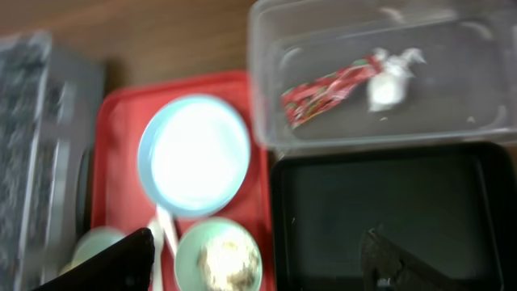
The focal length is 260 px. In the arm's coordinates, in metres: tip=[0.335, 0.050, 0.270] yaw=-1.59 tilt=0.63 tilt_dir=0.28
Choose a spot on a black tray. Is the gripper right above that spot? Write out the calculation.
Black tray: at (388, 201)
Where the gripper would land: (299, 203)
Gap right in the image ≈ 0.114 m
Gap up in the image ≈ 0.004 m
Image right, in the arm's axes = (cos(yaw), sin(yaw)) = (cos(-1.59), sin(-1.59)) = (-0.019, -1.000)
Image up, in the arm's axes = (-sin(yaw), cos(yaw)) = (1.000, -0.019)
Move = gap right × image right + gap up × image up = 0.114 × (-0.019, -1.000) + 0.004 × (1.000, -0.019) = (0.002, -0.114) m
Goal = tip + move = (0.335, 0.050) + (0.002, -0.114) = (0.337, -0.064) m
Distance to move = √(0.002² + (-0.114)²) = 0.114 m
Lined up (within 0.02 m)? 0.114 ≥ 0.02, so no
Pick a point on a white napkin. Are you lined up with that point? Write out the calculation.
White napkin: at (390, 81)
Where the gripper would land: (299, 203)
Gap right in the image ≈ 0.118 m
Gap up in the image ≈ 0.151 m
Image right, in the arm's axes = (cos(yaw), sin(yaw)) = (cos(-1.59), sin(-1.59)) = (-0.019, -1.000)
Image up, in the arm's axes = (-sin(yaw), cos(yaw)) = (1.000, -0.019)
Move = gap right × image right + gap up × image up = 0.118 × (-0.019, -1.000) + 0.151 × (1.000, -0.019) = (0.149, -0.121) m
Goal = tip + move = (0.335, 0.050) + (0.149, -0.121) = (0.484, -0.071) m
Distance to move = √(0.149² + (-0.121)²) = 0.192 m
Lined up (within 0.02 m)? 0.192 ≥ 0.02, so no
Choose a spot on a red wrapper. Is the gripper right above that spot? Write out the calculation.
Red wrapper: at (328, 85)
Where the gripper would land: (299, 203)
Gap right in the image ≈ 0.045 m
Gap up in the image ≈ 0.159 m
Image right, in the arm's axes = (cos(yaw), sin(yaw)) = (cos(-1.59), sin(-1.59)) = (-0.019, -1.000)
Image up, in the arm's axes = (-sin(yaw), cos(yaw)) = (1.000, -0.019)
Move = gap right × image right + gap up × image up = 0.045 × (-0.019, -1.000) + 0.159 × (1.000, -0.019) = (0.158, -0.048) m
Goal = tip + move = (0.335, 0.050) + (0.158, -0.048) = (0.493, 0.002) m
Distance to move = √(0.158² + (-0.048)²) = 0.165 m
Lined up (within 0.02 m)? 0.165 ≥ 0.02, so no
